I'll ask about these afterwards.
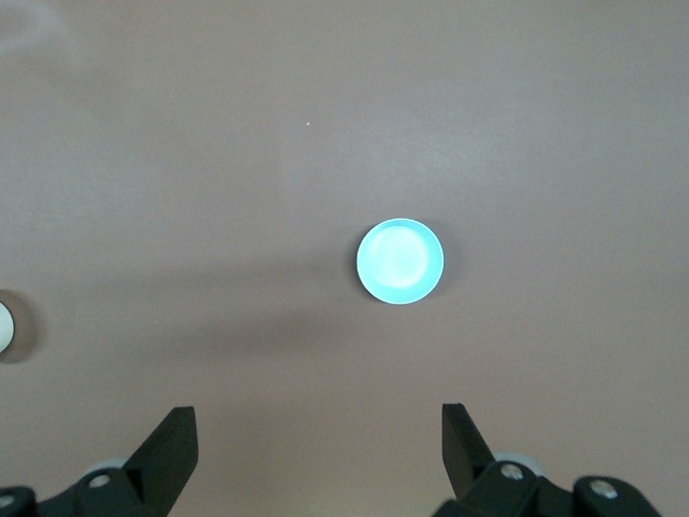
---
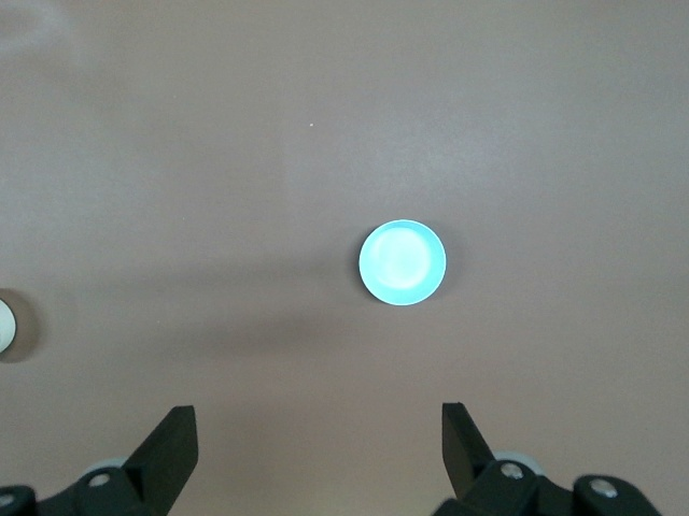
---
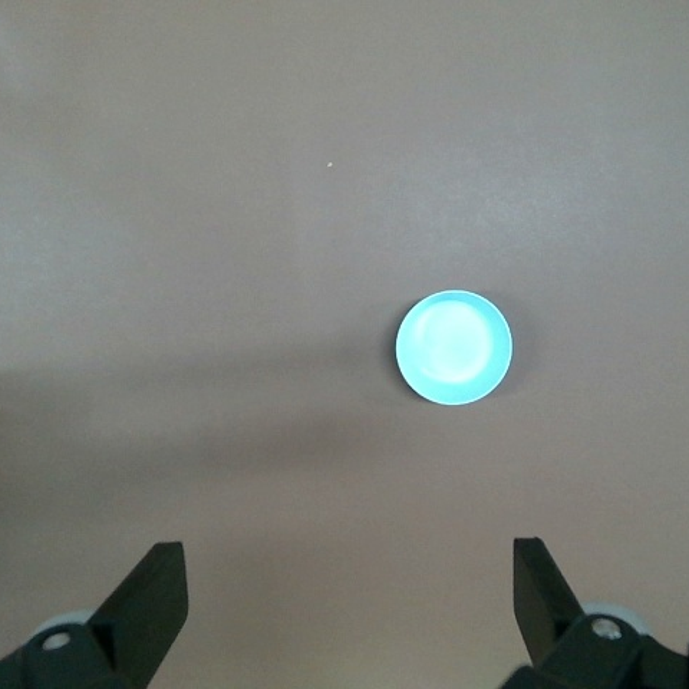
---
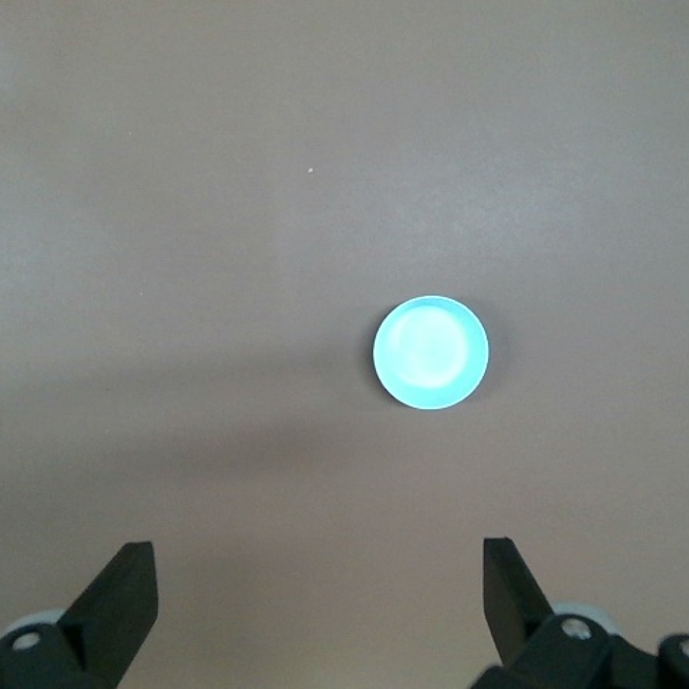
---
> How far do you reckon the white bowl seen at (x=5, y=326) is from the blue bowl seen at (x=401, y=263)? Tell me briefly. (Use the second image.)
roughly 59.3 cm
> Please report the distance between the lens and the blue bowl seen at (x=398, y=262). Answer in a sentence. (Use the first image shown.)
Its depth is about 60.7 cm.
